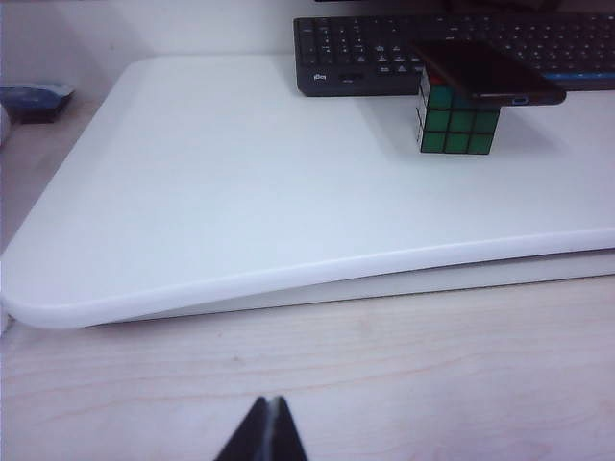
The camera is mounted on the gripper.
Determine the displacement, expressed in the gripper frame, that brings the fingertips to the phone located at 487,77. Report lengths in centimeters.
13.7 centimetres to the right; 2.1 centimetres up; 28.5 centimetres forward
How far away does the cube located at 454,125 sit from the point where this was shot in centimeters?
36.2 centimetres
How far do I shift left or right to line up with the cube located at 454,125 in centimeters?
12.1 centimetres to the right
